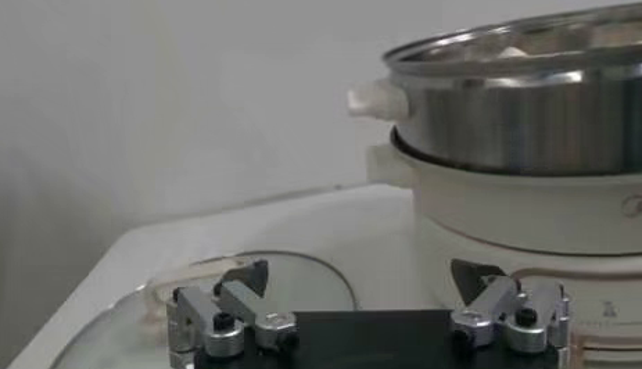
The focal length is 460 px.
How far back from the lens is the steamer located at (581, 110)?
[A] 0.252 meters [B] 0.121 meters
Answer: A
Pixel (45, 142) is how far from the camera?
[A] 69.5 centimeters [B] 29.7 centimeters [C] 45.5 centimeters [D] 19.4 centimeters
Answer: A
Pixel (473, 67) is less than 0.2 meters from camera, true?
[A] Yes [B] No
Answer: B
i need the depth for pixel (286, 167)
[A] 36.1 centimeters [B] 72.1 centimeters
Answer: B
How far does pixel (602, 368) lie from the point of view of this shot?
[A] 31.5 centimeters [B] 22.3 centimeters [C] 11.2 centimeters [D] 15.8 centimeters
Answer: A
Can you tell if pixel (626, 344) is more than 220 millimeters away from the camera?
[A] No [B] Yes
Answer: B
